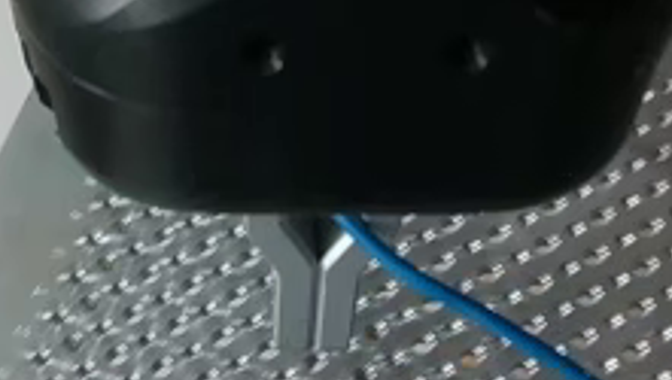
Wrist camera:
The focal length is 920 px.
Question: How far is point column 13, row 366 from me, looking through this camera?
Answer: 36.7 centimeters, roughly.

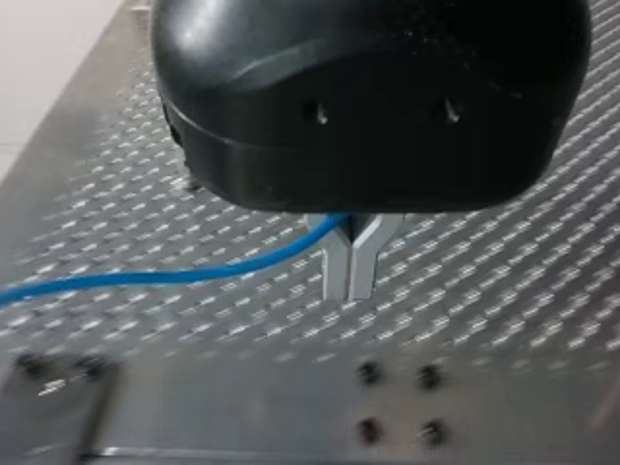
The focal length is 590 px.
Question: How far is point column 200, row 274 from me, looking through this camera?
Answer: 33.8 centimeters, roughly.

